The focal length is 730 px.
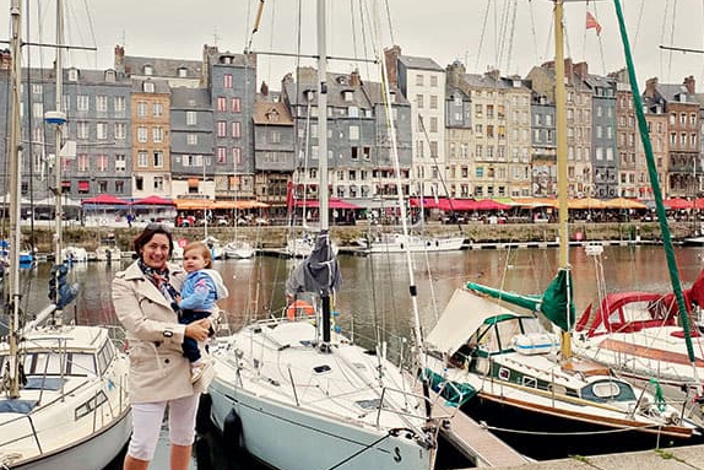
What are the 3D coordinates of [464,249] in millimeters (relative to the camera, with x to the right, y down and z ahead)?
(10201, 1335, 65695)

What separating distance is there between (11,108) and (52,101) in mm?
63276

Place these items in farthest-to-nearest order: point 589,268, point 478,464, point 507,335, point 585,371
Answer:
point 589,268
point 507,335
point 585,371
point 478,464

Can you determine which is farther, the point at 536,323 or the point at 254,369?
the point at 536,323

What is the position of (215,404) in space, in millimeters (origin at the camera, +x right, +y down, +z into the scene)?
(-2349, 2912, 12653)

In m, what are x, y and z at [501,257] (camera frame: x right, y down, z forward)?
(12.05, 1.78, 58.38)

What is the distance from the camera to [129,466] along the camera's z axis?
4.82m

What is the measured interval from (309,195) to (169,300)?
69.5 metres

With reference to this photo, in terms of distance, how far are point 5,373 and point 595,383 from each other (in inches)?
343

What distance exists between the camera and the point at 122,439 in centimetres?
1109

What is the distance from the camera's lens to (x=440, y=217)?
78300mm

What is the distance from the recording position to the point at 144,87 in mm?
72656

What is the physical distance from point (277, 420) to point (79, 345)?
3.58m

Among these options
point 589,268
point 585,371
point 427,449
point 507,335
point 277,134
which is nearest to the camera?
point 427,449

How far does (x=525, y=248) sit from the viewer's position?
67.3m

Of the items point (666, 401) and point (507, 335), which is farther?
point (507, 335)

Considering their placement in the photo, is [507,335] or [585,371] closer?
[585,371]

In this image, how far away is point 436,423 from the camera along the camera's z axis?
8428 mm

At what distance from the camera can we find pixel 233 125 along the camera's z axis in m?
74.5

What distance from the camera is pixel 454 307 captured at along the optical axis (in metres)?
13.5

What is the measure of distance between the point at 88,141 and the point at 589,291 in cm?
5130

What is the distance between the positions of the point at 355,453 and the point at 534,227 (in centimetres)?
6823

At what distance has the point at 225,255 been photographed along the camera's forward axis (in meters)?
57.1
